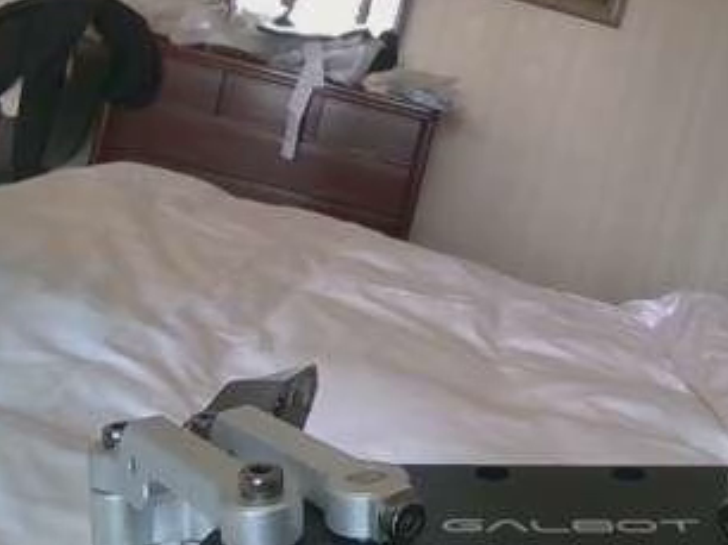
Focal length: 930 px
[request] Depth estimate for the bed at pixel (32,308), please.
A. 0.91 m B. 0.64 m
[reply] A
[request] how far away is point (662,182) from the camera in this shot
A. 1.52 m B. 2.38 m C. 3.73 m D. 0.97 m
[reply] C
[request] Between point (229,303) and the bed at pixel (32,308), how far is it?
A. 0.25 m B. 0.16 m
[reply] A
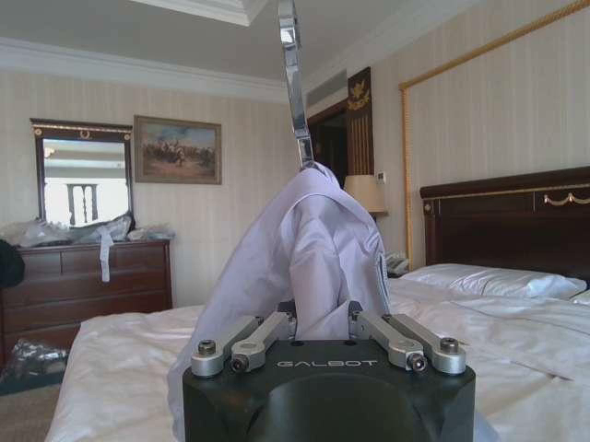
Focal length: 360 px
[request] Depth estimate for point (497,216), please.
A. 0.65 m B. 0.96 m C. 1.42 m D. 2.11 m
[reply] D
[request] how far away is point (53,259) from the camera in this shot
A. 0.63 m B. 1.29 m C. 5.40 m D. 2.64 m
[reply] D
[request] Between point (505,122) and point (53,259), how far is it?
A. 8.95 m B. 5.32 m C. 1.88 m D. 3.16 m
[reply] D
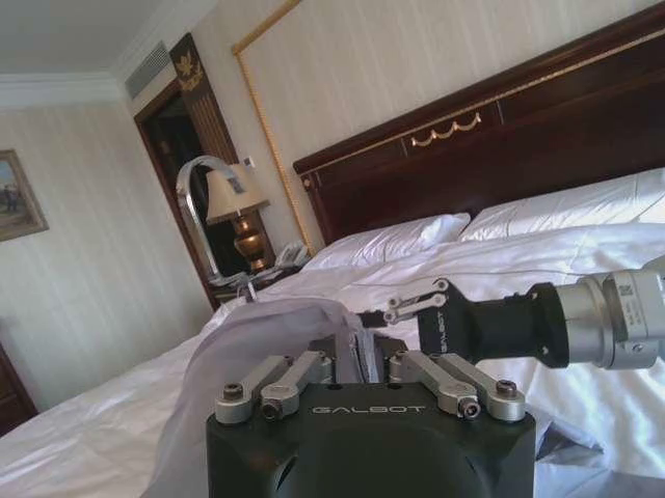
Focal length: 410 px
[request] Depth estimate for point (182,252), please.
A. 1.97 m B. 3.84 m C. 7.52 m
[reply] B
[request] how far away is point (274,61) from the camera in this shot
A. 0.54 m B. 5.14 m C. 2.43 m D. 1.15 m
[reply] C
[request] Between point (147,385) and point (274,61), how far is it?
A. 12.54 m B. 1.95 m C. 6.74 m D. 3.63 m
[reply] B
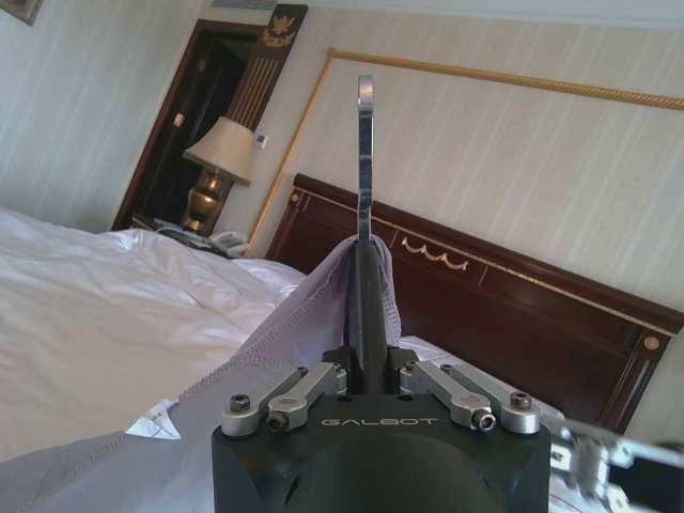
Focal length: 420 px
[request] Depth estimate for point (549,216), please.
A. 1.86 m B. 1.21 m
[reply] A
[request] how far away is point (34,50) from the camera in this shot
A. 4.53 m B. 2.78 m
[reply] B
[request] Between point (549,216) and point (104,151), how far is it?
A. 5.36 m B. 3.27 m C. 14.43 m D. 8.80 m
[reply] B
